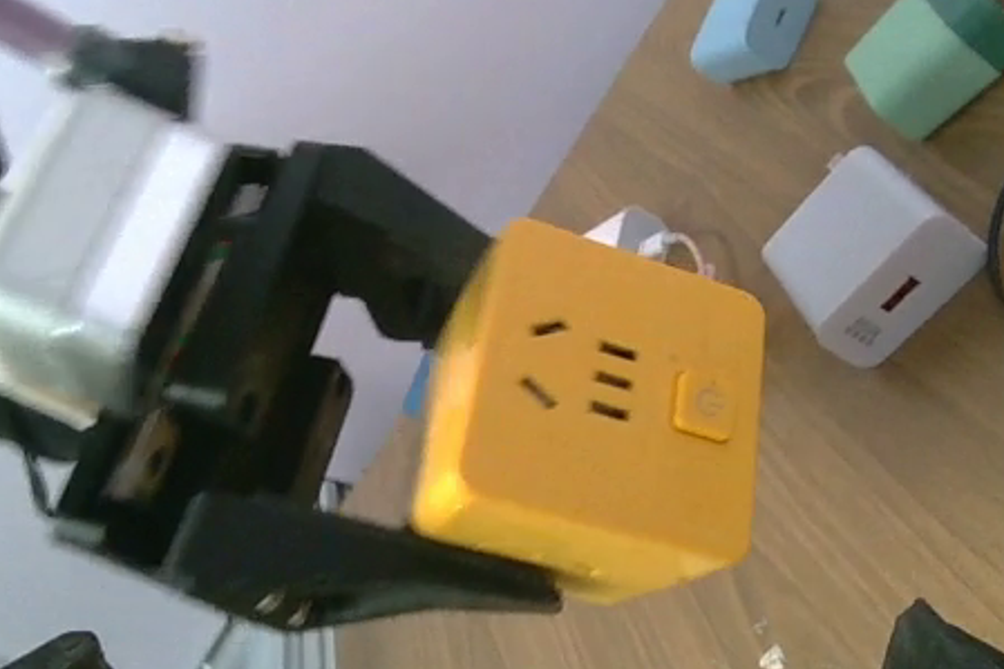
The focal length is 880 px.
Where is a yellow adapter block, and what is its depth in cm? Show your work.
Location: (593, 408)
Edges: (552, 570), (653, 262)
Size in pixels = sqrt((653 - 552)**2 + (570 - 262)**2) = 324 px
Actual size ~ 6.6 cm
Depth = focal length * actual size / size in pixels = 880 * 6.6 / 324 = 17.9 cm
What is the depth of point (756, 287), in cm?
33.9
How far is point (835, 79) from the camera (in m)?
0.352
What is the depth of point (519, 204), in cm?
63.0
